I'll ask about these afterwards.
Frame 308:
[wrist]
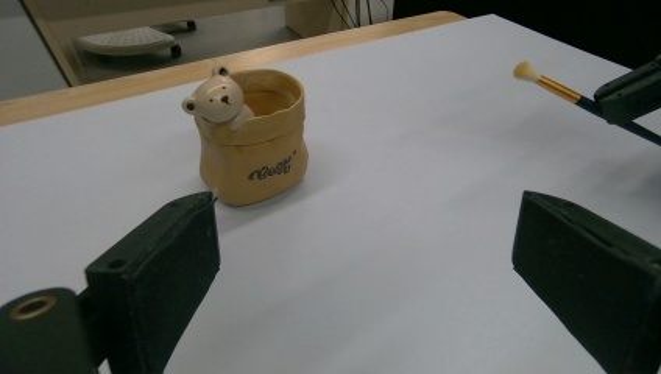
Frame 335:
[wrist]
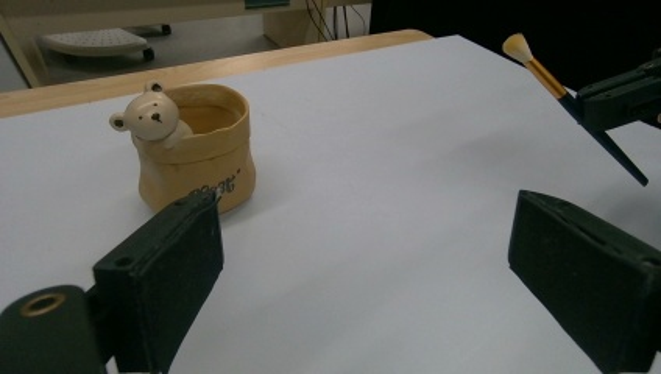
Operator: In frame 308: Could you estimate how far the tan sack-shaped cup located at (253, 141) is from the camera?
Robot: 221 millimeters
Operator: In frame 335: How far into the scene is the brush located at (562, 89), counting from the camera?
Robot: 214 millimeters
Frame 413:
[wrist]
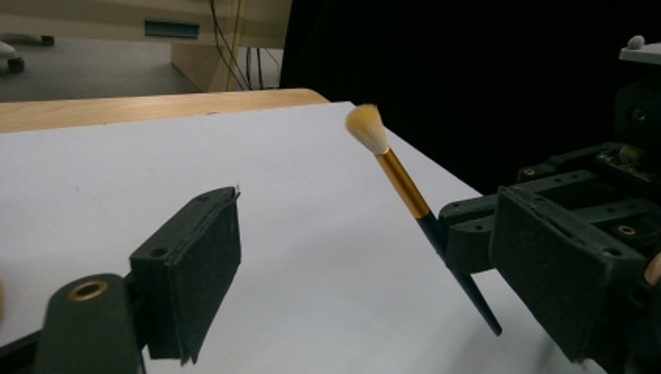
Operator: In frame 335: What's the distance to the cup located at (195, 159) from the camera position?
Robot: 213 millimeters
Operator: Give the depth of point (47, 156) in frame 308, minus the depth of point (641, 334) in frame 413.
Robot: 234 millimeters
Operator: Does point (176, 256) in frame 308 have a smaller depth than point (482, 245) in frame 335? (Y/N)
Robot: Y
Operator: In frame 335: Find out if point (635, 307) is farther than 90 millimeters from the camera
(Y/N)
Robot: N
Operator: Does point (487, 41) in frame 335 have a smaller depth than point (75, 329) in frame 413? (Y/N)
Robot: N
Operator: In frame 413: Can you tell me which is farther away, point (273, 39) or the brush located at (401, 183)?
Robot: point (273, 39)
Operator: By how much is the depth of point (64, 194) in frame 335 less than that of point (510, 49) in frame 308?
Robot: 247 millimeters
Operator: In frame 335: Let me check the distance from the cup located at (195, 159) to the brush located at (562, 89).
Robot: 238 millimeters
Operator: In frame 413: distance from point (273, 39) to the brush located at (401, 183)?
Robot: 1728 millimeters
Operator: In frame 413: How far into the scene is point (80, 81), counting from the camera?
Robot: 1498 millimeters
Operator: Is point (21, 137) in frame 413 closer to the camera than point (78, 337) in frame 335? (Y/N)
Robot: N
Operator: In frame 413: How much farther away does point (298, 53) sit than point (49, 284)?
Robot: 1224 millimeters
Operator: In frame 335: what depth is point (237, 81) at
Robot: 416 millimeters
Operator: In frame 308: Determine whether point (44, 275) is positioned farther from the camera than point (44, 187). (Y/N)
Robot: N
